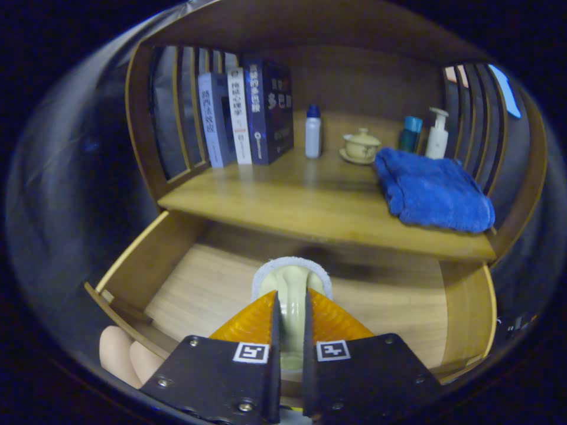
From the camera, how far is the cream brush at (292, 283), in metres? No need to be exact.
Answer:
0.14 metres.
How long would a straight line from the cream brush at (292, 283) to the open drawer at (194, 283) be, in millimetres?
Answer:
237 millimetres.
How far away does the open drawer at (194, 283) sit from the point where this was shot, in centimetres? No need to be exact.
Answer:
29 centimetres.
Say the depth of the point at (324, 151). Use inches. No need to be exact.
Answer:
18 inches.
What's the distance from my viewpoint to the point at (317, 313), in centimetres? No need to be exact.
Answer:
10 centimetres.
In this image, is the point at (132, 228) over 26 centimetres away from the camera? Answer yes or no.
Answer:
Yes.
